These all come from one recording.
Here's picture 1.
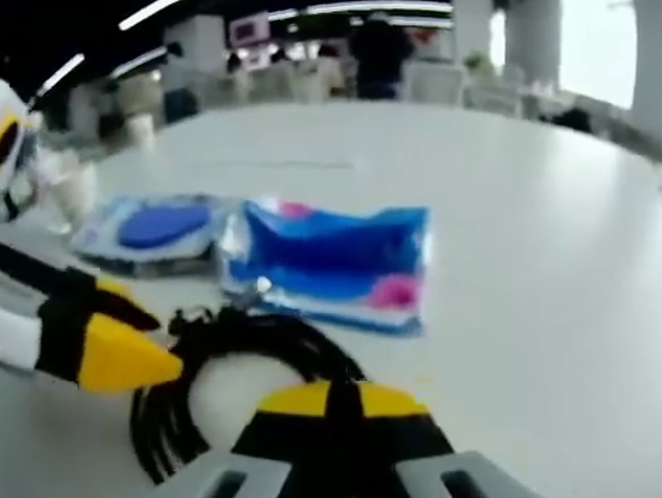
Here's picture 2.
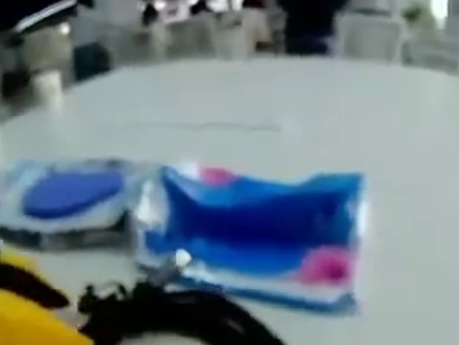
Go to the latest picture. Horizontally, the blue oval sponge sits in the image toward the left.
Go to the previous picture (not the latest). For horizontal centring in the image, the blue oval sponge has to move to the right.
